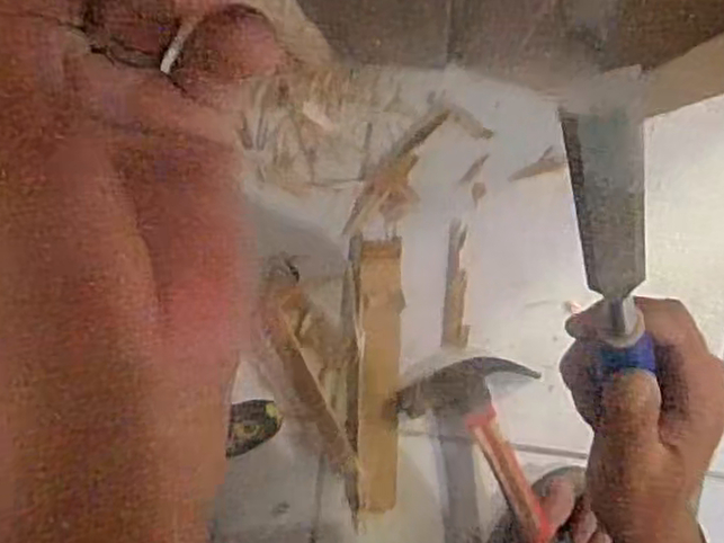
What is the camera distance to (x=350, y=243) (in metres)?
0.596

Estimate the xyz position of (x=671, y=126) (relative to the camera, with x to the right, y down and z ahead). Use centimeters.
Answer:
(23.3, -10.9, 56.3)

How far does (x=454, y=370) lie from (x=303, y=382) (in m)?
0.115

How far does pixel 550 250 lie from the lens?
0.572 m

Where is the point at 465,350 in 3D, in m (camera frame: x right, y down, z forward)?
(0.079, 0.061, 0.588)

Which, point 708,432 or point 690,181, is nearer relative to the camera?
point 708,432

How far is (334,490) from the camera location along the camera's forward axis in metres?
0.612

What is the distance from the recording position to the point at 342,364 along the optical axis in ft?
1.970

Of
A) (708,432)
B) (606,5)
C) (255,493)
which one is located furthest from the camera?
(255,493)

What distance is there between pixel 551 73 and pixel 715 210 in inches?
6.49

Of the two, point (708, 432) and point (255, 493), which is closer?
point (708, 432)

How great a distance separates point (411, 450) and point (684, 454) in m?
0.310

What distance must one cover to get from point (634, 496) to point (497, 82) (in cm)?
33.9

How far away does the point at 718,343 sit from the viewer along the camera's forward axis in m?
0.571

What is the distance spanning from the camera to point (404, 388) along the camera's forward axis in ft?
1.958

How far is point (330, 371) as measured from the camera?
60.1cm

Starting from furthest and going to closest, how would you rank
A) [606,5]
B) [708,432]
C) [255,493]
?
[255,493]
[606,5]
[708,432]

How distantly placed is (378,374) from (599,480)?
10.68 inches

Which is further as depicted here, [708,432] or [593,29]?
[593,29]

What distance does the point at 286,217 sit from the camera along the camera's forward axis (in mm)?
591

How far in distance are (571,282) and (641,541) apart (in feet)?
0.847

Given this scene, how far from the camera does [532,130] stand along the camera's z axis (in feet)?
1.856

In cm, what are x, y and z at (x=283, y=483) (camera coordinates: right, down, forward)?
(-6.1, 16.6, 61.5)
